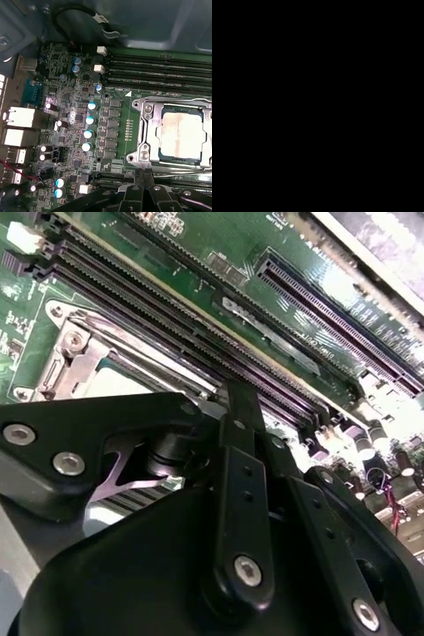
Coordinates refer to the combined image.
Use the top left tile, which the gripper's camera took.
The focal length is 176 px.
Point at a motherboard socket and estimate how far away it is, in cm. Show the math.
Pixel: (144, 128)
Edges: (178, 99), (178, 176)
Size in the image = 176 - 99 = 77 px
Physical size ~ 7.7 cm
Distance from the camera = focal length * physical size / size in the image = 176 * 7.7 / 77 = 17.6 cm
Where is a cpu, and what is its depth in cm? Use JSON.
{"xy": [181, 133], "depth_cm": 17.2}
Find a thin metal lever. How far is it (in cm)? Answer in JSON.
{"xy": [185, 172], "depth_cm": 17.2}
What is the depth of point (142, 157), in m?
0.170
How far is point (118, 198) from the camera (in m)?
0.102
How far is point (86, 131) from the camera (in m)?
0.173
